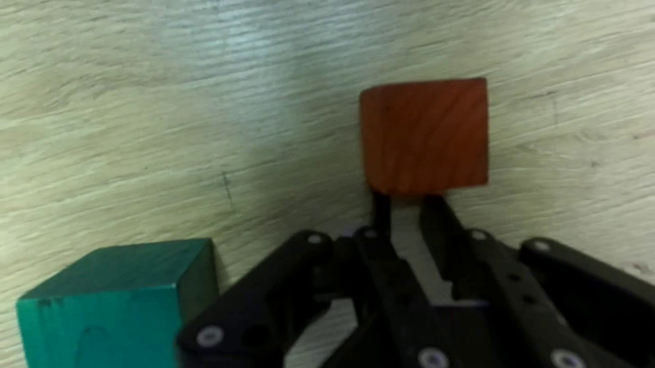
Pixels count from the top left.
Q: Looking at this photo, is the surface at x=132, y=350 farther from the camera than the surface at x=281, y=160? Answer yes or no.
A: no
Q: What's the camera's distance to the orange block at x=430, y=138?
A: 5.2 inches
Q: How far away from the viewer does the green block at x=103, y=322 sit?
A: 4.6 inches
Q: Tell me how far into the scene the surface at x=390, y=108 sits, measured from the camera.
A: 5.1 inches
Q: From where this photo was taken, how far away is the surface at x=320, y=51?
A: 6.4 inches
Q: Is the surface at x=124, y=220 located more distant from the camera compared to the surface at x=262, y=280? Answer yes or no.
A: yes
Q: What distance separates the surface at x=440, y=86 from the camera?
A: 5.1 inches
